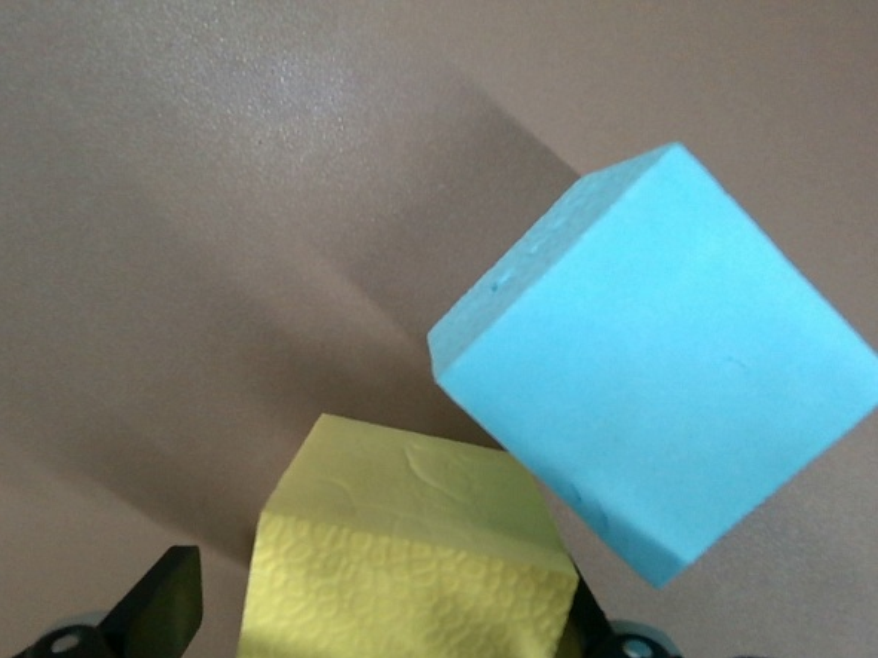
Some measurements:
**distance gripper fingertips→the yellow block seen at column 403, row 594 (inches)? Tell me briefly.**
2.4 inches in a straight line.

